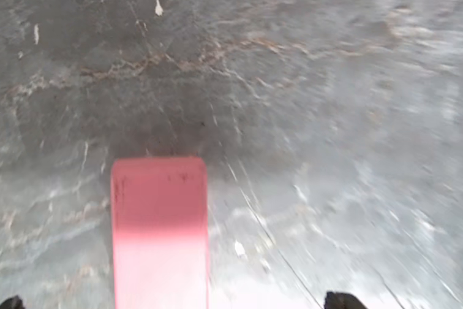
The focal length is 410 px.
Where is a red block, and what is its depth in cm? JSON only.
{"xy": [160, 186], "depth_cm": 11.9}
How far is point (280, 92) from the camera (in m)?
0.13
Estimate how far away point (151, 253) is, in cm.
12.1
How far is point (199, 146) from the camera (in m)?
0.13
